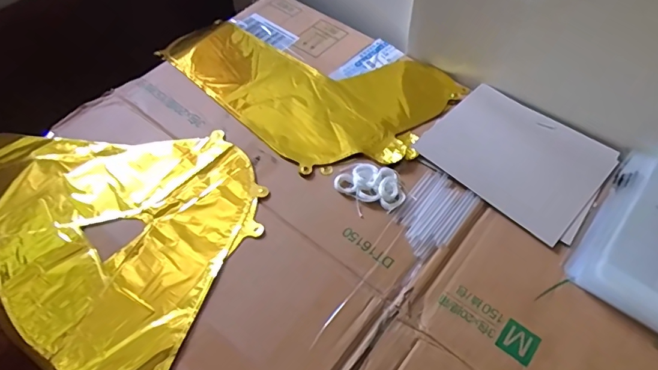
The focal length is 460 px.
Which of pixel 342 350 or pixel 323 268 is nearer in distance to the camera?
pixel 342 350

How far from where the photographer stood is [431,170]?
561 millimetres

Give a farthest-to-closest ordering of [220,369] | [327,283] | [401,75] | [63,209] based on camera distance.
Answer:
[401,75], [63,209], [327,283], [220,369]

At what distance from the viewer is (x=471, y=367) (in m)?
0.432

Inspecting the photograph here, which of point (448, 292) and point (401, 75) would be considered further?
point (401, 75)

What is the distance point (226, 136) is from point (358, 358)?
321mm

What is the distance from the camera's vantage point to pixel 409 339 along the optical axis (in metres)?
0.447

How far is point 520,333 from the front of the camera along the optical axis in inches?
17.66

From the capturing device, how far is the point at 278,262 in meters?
0.492

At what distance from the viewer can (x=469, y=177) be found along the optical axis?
557 millimetres

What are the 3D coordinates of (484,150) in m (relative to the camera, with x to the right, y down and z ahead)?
(0.194, -0.043, 0.580)

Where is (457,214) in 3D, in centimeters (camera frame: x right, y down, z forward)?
(14.5, 3.3, 52.5)

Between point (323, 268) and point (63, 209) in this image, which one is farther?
point (63, 209)

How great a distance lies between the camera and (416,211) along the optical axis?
525 mm

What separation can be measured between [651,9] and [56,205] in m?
0.766

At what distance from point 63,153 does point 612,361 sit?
65.7 centimetres

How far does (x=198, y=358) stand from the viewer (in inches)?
17.27

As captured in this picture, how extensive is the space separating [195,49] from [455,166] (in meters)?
0.436

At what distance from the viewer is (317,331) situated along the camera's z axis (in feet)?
1.476

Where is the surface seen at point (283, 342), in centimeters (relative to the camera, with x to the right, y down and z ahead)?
(-4.4, 15.1, 44.5)

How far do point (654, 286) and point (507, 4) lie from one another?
0.377m

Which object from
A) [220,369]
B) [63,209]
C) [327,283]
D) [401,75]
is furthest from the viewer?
[401,75]

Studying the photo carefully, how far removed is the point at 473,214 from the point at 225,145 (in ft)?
1.014
